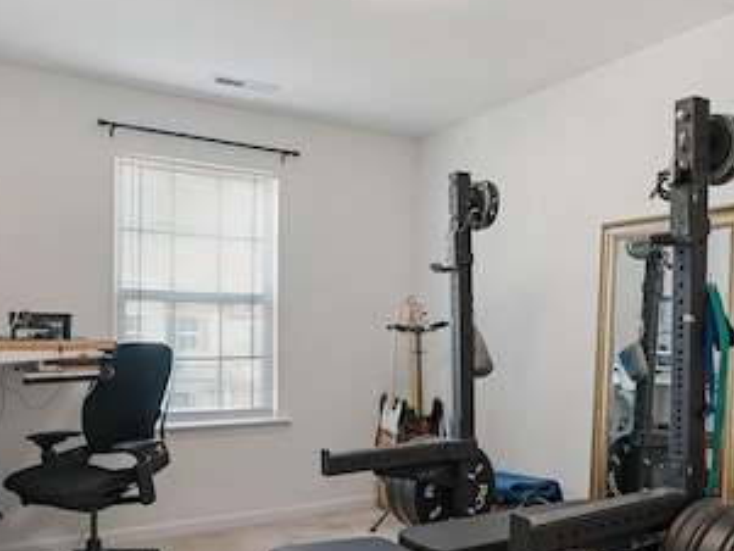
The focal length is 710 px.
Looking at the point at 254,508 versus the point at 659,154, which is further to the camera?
the point at 254,508

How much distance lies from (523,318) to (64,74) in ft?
9.85

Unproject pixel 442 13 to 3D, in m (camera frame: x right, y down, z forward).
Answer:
(0.37, -1.18, 3.36)

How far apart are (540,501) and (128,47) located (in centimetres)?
321

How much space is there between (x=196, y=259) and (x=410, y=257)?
1554mm

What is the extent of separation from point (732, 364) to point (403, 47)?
2.26m

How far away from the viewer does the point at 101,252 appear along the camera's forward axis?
4.49 metres

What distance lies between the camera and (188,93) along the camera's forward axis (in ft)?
15.5

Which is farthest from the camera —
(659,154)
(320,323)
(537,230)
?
(320,323)

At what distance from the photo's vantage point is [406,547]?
2.48 meters

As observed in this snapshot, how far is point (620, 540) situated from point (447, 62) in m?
2.75

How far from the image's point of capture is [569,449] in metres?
3.86

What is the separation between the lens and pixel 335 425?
16.6 ft

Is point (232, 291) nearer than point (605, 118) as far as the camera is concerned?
No

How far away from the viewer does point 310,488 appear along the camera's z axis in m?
4.93

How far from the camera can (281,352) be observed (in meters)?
4.96

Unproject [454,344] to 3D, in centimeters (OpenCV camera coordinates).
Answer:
(44, 35, 346)

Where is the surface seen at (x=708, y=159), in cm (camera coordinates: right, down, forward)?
(114, -39, 228)

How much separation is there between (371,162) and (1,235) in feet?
7.82

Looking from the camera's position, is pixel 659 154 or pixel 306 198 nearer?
pixel 659 154

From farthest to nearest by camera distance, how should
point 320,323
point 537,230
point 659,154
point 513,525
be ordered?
point 320,323 → point 537,230 → point 659,154 → point 513,525

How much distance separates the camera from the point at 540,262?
4209mm

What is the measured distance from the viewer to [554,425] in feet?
13.1
